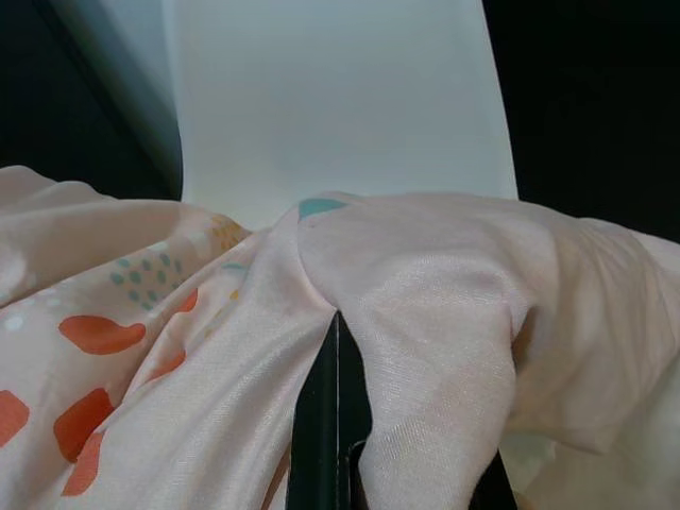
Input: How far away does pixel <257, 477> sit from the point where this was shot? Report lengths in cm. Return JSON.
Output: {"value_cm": 8.9}
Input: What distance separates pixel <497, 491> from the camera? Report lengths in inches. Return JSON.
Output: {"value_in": 2.4}
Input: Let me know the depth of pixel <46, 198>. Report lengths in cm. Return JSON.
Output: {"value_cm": 18.8}
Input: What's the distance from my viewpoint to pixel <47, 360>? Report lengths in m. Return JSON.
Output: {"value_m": 0.119}
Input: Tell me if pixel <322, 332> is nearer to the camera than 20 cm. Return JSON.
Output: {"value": true}
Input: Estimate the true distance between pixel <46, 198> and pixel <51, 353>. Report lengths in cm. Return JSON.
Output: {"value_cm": 9.7}
